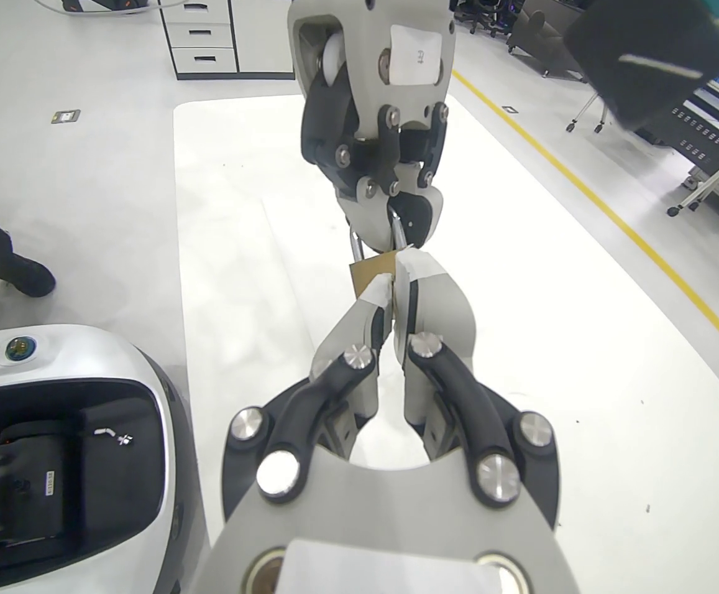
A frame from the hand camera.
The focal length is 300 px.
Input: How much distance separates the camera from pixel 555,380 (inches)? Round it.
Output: Estimated at 13 in.
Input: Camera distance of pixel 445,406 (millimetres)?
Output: It's about 79 mm away.
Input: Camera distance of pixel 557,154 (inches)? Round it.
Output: It's about 80 in away.
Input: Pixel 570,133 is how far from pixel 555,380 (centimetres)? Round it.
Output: 293 cm
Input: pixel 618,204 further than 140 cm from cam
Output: Yes.
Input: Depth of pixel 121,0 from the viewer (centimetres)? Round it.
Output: Close to 220 cm.
